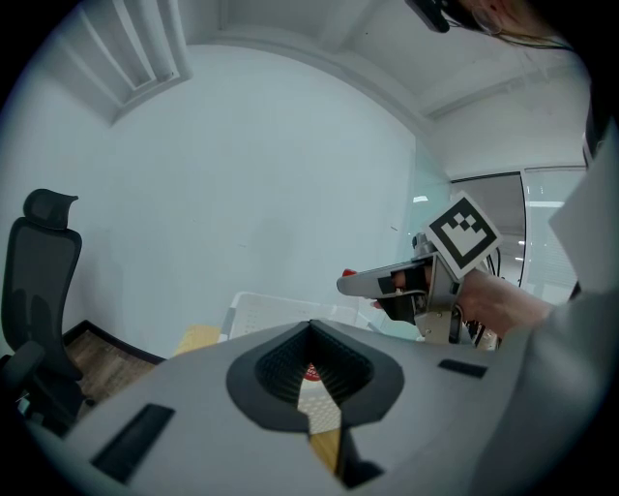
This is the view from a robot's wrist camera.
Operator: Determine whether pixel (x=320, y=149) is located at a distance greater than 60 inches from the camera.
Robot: No.
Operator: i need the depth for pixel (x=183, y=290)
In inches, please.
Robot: Depth: 25.6 inches.
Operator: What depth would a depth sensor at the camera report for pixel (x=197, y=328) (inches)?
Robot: Somewhere near 15.7 inches.
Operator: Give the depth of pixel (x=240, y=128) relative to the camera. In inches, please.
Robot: The depth is 25.2 inches.
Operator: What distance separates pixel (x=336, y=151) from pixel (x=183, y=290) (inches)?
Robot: Straight line: 49.6 inches.
